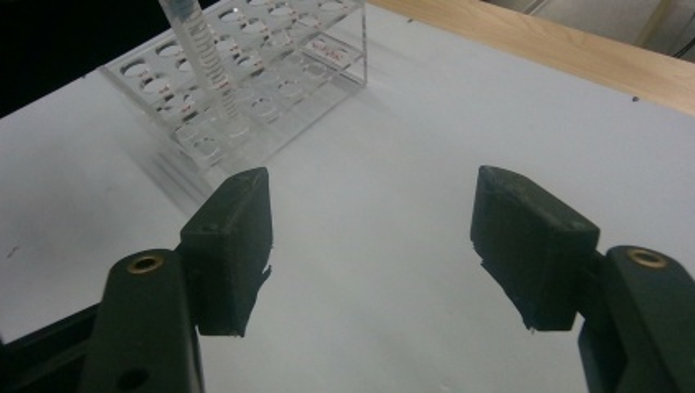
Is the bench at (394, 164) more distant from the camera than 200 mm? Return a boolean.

True

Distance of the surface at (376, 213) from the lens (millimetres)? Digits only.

222

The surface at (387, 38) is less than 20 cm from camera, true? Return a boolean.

False

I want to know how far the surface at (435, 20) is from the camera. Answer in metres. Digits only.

0.376

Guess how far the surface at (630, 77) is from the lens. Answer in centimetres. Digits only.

30.1

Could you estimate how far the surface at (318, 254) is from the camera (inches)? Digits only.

8.2

